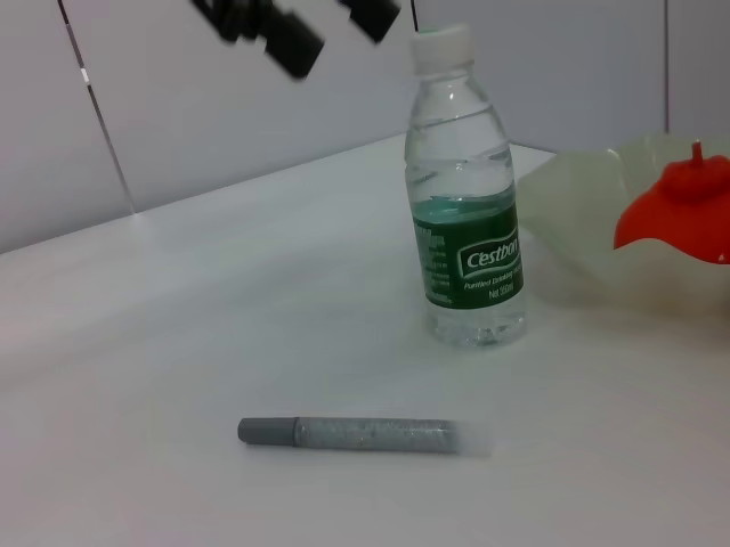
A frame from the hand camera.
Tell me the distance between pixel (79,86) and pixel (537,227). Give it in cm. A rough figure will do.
around 57 cm
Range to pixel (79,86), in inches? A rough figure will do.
around 30 in
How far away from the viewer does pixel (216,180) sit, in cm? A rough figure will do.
around 87 cm
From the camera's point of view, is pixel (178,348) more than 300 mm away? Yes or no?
yes
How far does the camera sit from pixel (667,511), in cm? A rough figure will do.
around 28 cm
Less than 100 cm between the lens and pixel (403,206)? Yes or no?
yes
